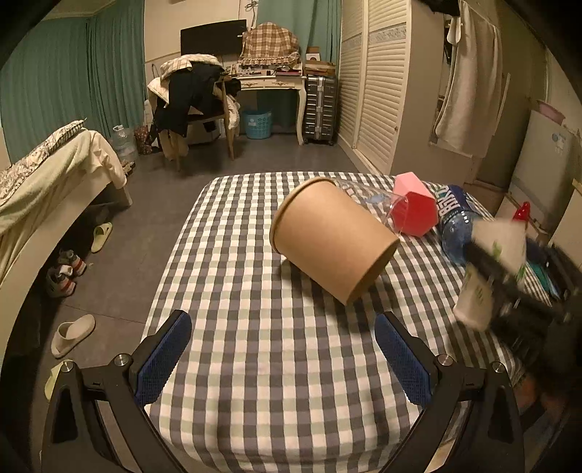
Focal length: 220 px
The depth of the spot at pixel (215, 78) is 1069 millimetres.
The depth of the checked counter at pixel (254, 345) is 168 millimetres.
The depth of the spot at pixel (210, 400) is 133 millimetres.
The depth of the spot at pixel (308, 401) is 135 millimetres.
